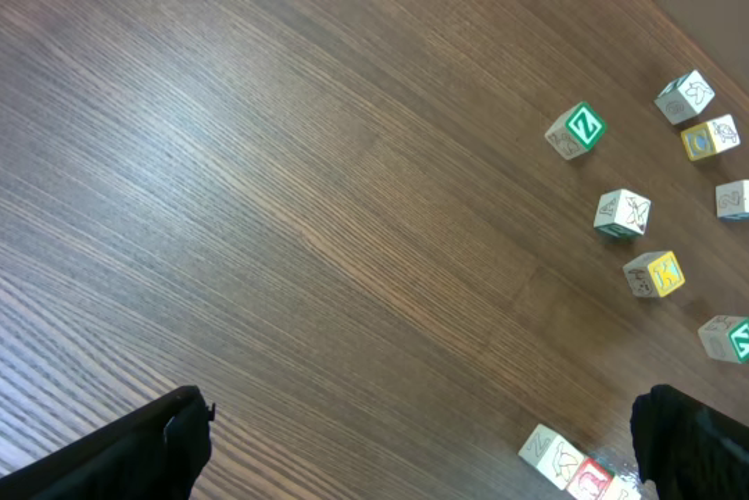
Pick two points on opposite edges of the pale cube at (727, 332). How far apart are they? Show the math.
Real size ≈ 4.4 cm
Opposite edges: (718, 315), (742, 362)
Size in the image = √((742 - 718)² + (362 - 315)²) = 53 px
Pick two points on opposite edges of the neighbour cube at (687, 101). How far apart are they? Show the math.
Real size ≈ 3.7 cm
Opposite edges: (672, 82), (698, 115)
Size in the image = √((698 - 672)² + (115 - 82)²) = 42 px
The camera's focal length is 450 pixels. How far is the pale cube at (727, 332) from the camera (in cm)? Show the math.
Depth = focal length · real size / size in the image = 450 · 4.4 / 53 = 37.4 cm
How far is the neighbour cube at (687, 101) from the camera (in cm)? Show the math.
Depth = focal length · real size / size in the image = 450 · 3.7 / 42 = 39.6 cm
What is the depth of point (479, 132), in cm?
36.6
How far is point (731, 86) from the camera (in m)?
0.447
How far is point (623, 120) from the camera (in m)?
0.406
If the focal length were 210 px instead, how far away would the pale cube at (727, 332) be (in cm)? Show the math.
Depth = focal length · real size / size in the image = 210 · 4.4 / 53 = 17.4 cm
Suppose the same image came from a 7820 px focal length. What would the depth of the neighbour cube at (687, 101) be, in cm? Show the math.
Depth = focal length · real size / size in the image = 7820 · 3.7 / 42 = 688.9 cm
